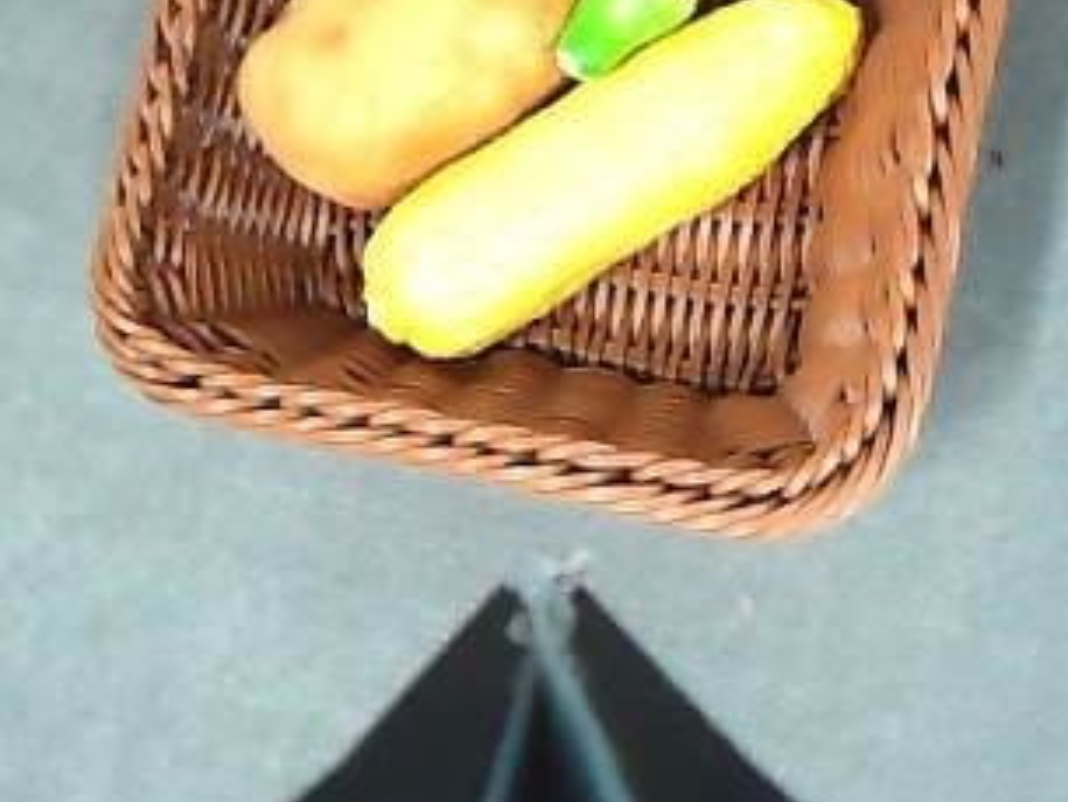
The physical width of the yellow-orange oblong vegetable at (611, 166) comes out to 4 centimeters.
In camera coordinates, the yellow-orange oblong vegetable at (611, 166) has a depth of 36 centimeters.
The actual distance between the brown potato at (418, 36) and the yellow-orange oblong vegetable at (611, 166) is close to 5 centimeters.
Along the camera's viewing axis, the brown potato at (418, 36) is 35 centimeters out.
